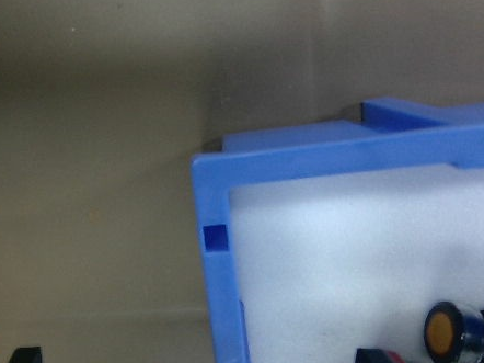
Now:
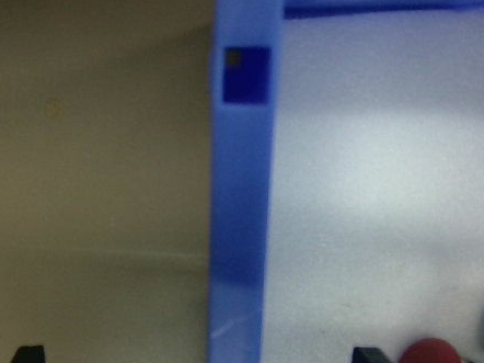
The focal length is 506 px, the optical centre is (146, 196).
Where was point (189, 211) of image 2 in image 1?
[200, 277]
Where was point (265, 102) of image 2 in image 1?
[229, 250]
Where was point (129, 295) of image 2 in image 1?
[163, 343]
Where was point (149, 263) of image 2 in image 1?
[175, 318]
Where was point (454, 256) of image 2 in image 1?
[394, 290]
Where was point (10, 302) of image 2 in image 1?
[74, 358]
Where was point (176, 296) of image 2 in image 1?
[199, 340]
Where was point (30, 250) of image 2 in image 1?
[86, 318]
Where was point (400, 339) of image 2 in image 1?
hidden
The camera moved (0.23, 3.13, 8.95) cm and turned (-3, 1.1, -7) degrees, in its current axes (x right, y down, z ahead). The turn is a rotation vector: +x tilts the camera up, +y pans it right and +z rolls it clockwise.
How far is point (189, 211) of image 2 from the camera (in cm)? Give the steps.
Same point in image 1: (200, 277)
Lens distortion: small
With the camera's turn undone = (200, 277) rotated by (3, -1.1, 7) degrees = (181, 255)
Parallax in y = 255 - 211 = 44 px
Pixels from centre = 255 - 196 = 59 px
Depth = (focal length · move down - pixels from centre · move ahead) / parallax = (506 · 3.13 - 59 · 8.95) / 44 = (1583.78 - 528.05) / 44 = 1055.73 / 44 = 24.0 cm
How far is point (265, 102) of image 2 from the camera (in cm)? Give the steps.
Same point in image 1: (229, 250)
Lens distortion: small
With the camera's turn undone = (229, 250) rotated by (3, -1.1, 7) degrees = (213, 232)
Parallax in y = 232 - 102 = 130 px
Pixels from centre = 232 - 196 = 36 px
Depth = (focal length · move down - pixels from centre · move ahead) / parallax = (506 · 3.13 - 36 · 8.95) / 130 = (1583.78 - 322.2) / 130 = 1261.58 / 130 = 9.7 cm
